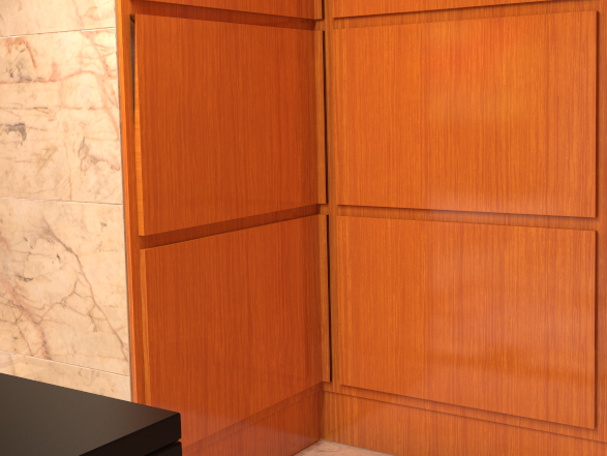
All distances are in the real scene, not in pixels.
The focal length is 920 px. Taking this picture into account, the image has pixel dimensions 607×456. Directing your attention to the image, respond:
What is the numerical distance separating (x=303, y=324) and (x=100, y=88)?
1.42m

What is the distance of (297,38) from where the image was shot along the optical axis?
12.5 feet

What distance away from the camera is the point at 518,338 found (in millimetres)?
3569

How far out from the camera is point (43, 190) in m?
3.36

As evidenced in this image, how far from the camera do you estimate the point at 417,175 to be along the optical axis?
3731 mm

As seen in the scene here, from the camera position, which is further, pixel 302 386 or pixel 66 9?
pixel 302 386

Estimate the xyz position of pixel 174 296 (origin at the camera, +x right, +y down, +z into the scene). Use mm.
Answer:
(-461, 242, 3303)

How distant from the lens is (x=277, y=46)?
12.2 feet

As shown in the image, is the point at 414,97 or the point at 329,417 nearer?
the point at 414,97

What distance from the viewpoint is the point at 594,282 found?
3368 millimetres

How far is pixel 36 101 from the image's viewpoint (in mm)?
3320

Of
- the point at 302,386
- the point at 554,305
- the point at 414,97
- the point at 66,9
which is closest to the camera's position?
the point at 66,9

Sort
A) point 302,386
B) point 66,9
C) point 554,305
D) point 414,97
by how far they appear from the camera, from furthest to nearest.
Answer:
1. point 302,386
2. point 414,97
3. point 554,305
4. point 66,9

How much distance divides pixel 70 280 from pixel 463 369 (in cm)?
158

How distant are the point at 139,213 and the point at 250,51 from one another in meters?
0.84

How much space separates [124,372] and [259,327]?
0.67 m

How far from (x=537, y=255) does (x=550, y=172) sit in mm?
327

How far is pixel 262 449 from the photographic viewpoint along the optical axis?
386cm

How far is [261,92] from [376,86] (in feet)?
1.63

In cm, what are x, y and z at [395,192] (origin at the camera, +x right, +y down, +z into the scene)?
(38, -15, 380)

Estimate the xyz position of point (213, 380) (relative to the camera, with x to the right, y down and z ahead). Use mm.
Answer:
(-339, 574, 3511)

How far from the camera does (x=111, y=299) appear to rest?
10.6 feet

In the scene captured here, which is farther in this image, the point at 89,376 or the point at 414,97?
the point at 414,97
